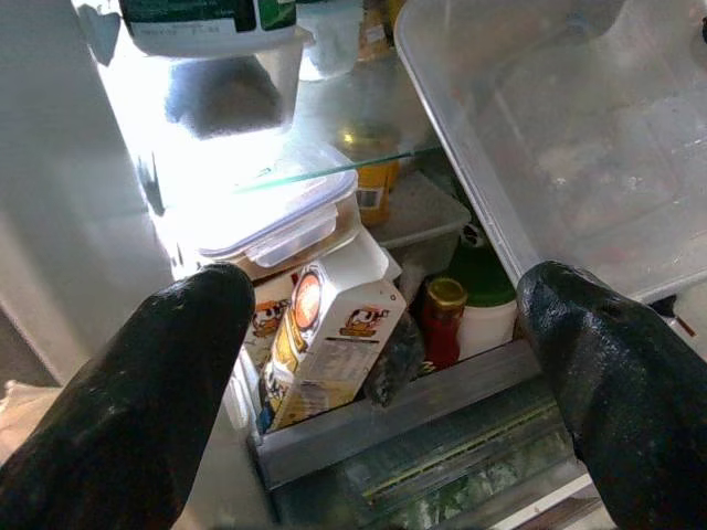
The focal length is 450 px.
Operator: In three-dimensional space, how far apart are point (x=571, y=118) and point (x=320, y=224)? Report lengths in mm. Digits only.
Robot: 173
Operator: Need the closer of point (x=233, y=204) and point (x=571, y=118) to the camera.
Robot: point (x=571, y=118)
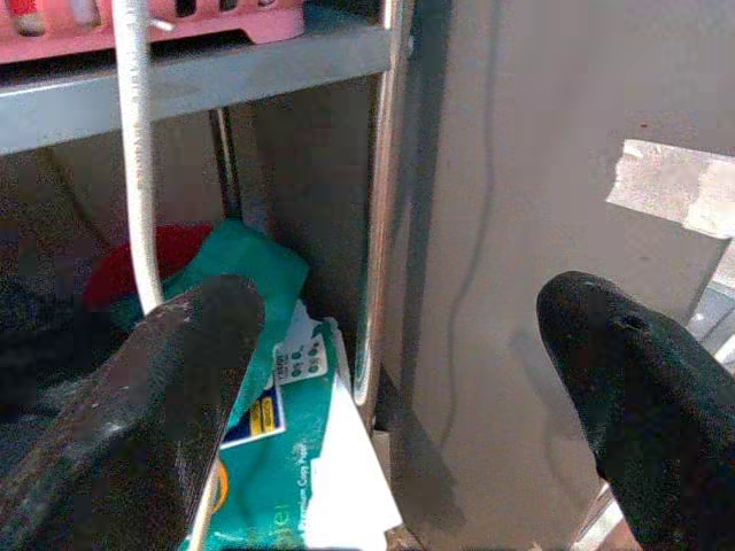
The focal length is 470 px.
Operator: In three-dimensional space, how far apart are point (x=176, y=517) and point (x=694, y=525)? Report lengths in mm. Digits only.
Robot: 70
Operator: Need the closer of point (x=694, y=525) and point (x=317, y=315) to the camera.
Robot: point (x=694, y=525)
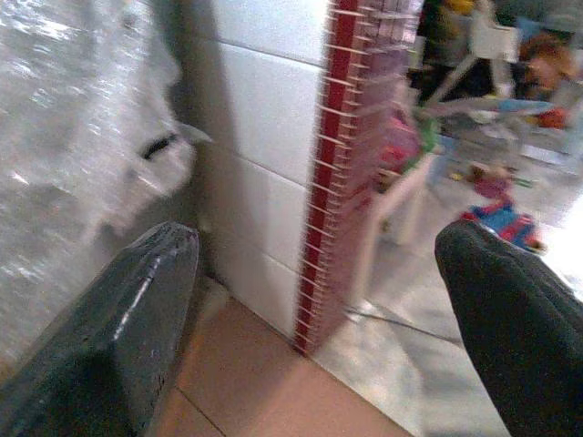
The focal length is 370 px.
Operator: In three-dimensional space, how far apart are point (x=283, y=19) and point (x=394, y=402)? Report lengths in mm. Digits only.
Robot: 826
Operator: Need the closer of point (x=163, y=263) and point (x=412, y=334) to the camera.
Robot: point (x=163, y=263)
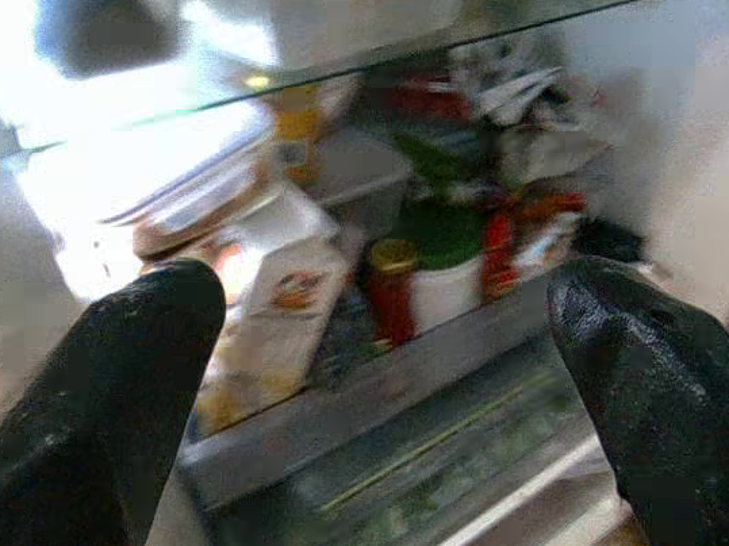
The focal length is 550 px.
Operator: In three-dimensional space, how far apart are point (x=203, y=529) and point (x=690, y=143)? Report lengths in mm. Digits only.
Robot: 515
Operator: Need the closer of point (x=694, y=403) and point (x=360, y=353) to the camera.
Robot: point (x=694, y=403)
